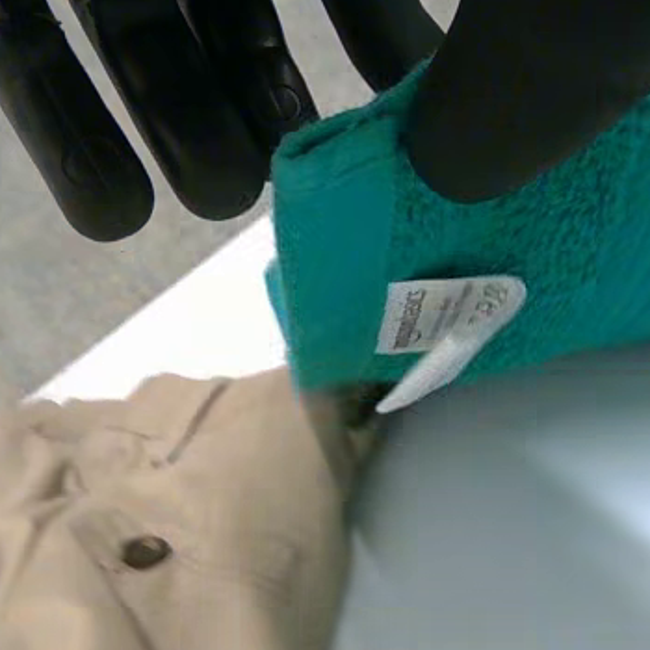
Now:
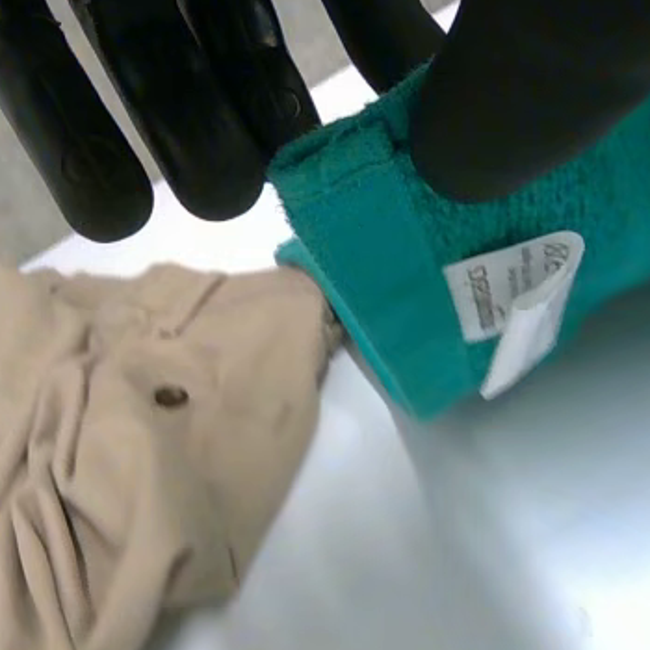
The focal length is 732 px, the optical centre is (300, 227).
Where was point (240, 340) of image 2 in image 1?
[239, 462]
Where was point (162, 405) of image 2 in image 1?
[130, 567]
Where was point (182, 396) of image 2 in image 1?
[163, 550]
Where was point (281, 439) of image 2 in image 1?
[292, 606]
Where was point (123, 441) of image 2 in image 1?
[52, 633]
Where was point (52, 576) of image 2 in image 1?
out of view
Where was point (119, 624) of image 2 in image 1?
out of view
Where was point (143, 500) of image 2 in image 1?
out of view
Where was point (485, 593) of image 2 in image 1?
out of view
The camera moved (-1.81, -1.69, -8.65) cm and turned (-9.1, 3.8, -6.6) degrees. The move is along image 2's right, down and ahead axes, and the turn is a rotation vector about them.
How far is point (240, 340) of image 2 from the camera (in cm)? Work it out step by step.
Match in image 1: (239, 462)
Lens distortion: small
Corrected for the turn = (239, 462) rotated by (9.1, -3.8, 6.6) degrees = (173, 330)
Disparity in x = 173 - 240 = -67 px
Pixels from centre = 173 - 300 = -127 px
Depth = (focal length * move right - pixels from centre * move ahead) / disparity = (732 * (-1.81) - (-127) * (-8.65)) / (-67) = (-1324.92 - 1098.55) / (-67) = -2423.47 / (-67) = 36.2 cm
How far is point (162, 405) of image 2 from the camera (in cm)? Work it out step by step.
Match in image 1: (130, 567)
Lens distortion: small
Corrected for the turn = (130, 567) rotated by (9.1, -3.8, 6.6) degrees = (59, 416)
Disparity in x = 59 - 162 = -103 px
Pixels from centre = 59 - 300 = -241 px
Depth = (focal length * move right - pixels from centre * move ahead) / disparity = (732 * (-1.81) - (-241) * (-8.65)) / (-103) = (-1324.92 - 2084.65) / (-103) = -3409.57 / (-103) = 33.1 cm
